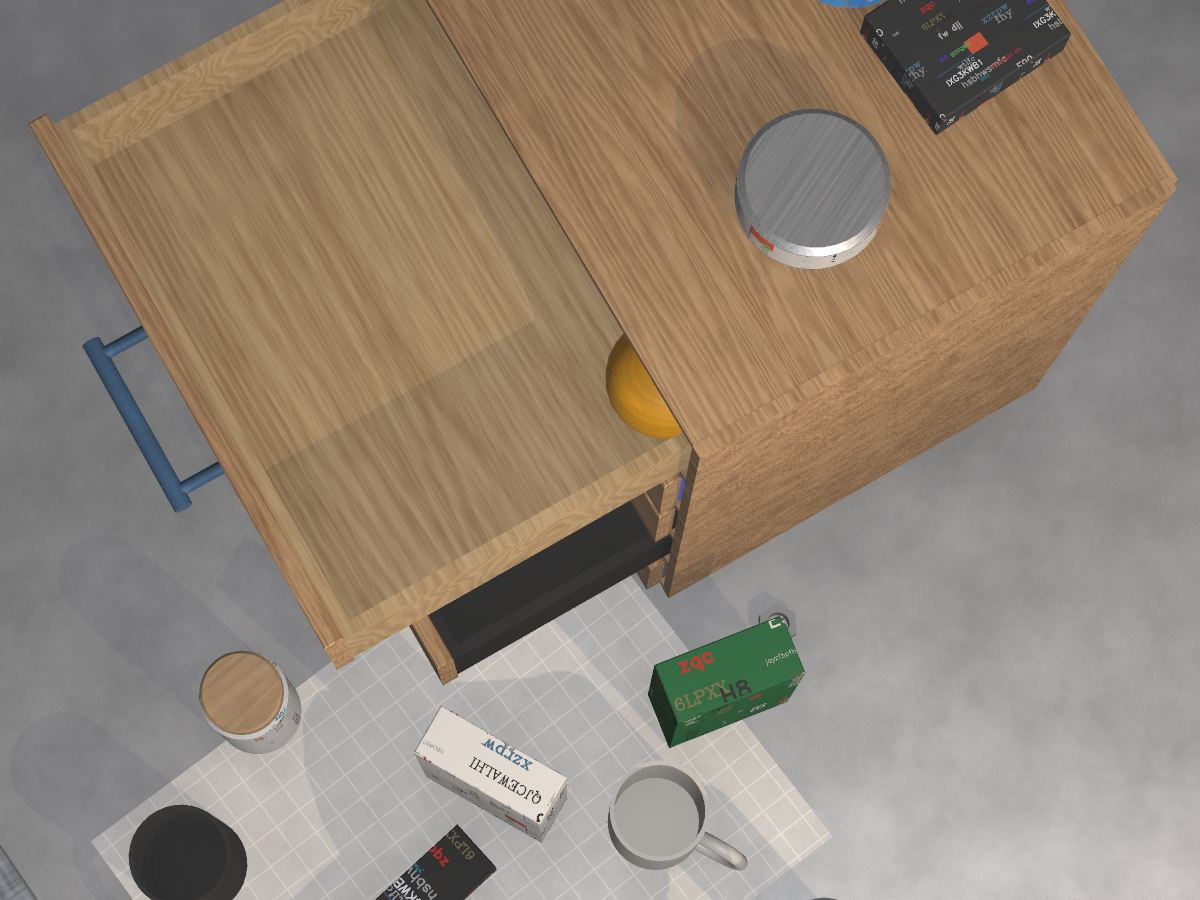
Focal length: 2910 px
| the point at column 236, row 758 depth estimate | 6.8 ft |
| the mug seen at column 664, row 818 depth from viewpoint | 6.8 ft |
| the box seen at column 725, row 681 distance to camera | 6.3 ft |
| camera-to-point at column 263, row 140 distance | 5.7 ft |
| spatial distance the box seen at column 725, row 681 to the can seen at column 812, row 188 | 1.4 ft |
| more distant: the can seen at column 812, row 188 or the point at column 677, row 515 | the point at column 677, row 515 |
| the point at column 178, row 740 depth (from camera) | 6.8 ft |
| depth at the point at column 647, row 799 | 6.8 ft |
